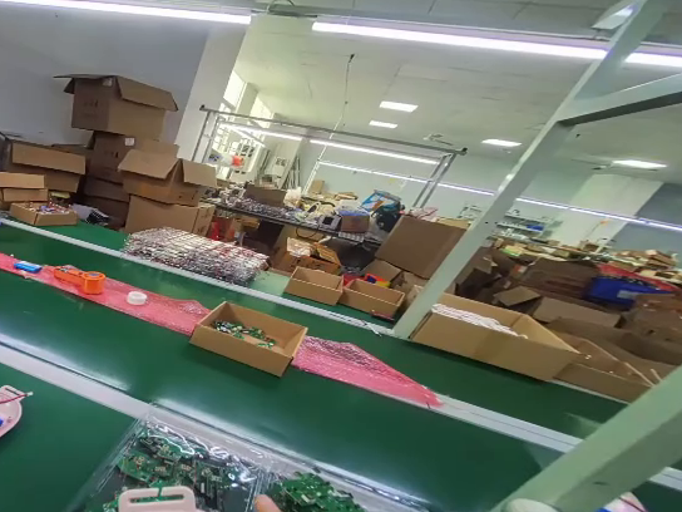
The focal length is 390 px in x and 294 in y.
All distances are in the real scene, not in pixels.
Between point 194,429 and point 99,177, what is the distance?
2582 millimetres

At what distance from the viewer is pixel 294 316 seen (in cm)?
143.1

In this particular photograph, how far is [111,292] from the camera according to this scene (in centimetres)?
86.1

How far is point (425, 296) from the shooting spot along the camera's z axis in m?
1.283

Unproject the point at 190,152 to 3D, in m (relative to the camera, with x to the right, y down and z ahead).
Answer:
(-1.408, -1.376, 3.778)

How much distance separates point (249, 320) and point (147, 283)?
0.580 metres

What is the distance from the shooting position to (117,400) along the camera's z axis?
0.507 meters

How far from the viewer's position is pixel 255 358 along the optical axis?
0.785 metres

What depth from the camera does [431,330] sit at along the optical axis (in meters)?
1.323

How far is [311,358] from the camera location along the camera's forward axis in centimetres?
94.4

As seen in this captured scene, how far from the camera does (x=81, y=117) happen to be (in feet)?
7.871

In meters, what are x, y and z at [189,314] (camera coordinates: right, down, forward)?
(-0.346, 0.189, 0.908)

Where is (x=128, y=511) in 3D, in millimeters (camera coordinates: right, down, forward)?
(-102, 179, 173)

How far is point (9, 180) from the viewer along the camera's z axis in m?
1.226
